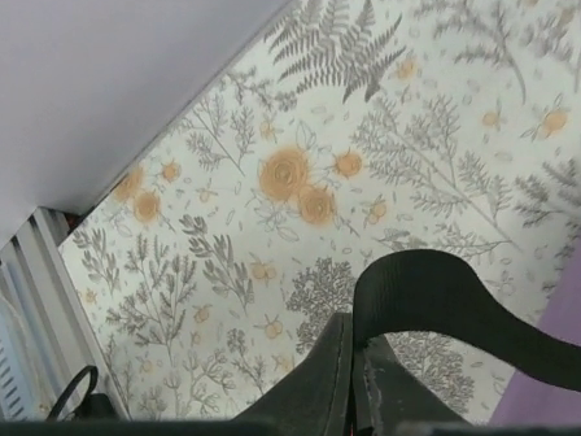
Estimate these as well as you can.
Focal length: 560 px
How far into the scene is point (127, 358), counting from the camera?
48.5 cm.

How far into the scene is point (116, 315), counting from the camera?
50.3 cm.

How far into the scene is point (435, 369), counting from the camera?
34.9 cm.

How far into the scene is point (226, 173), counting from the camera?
47.7 cm.

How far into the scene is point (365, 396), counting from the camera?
8.7 cm.

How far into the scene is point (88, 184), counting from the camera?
59.5 cm.

